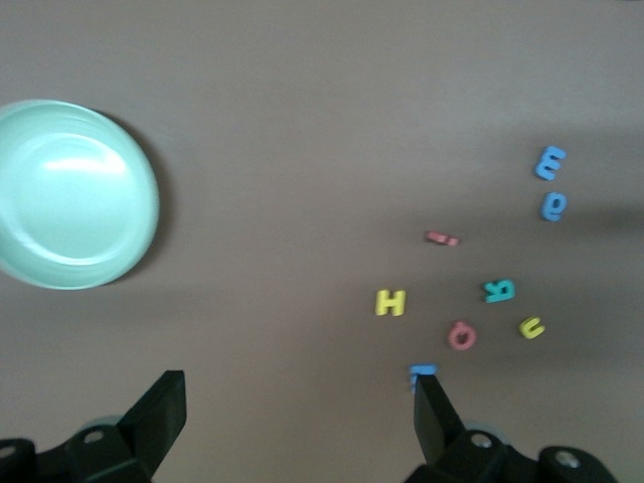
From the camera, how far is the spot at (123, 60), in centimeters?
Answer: About 40.9 centimeters.
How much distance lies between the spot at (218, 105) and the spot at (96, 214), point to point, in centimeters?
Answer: About 18.3 centimeters.
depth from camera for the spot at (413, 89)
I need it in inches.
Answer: About 17.2 inches.
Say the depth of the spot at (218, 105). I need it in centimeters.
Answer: About 42.4 centimeters.
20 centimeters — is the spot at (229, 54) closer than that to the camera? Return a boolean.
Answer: False
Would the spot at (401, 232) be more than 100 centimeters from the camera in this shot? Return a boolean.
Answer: False
